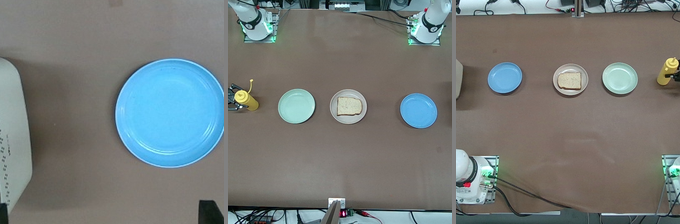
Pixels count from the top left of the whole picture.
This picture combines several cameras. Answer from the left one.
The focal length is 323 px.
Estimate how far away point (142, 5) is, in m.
0.56
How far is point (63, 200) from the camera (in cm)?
61.2
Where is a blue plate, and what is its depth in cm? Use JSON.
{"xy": [171, 112], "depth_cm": 58.2}
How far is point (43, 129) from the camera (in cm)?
58.9
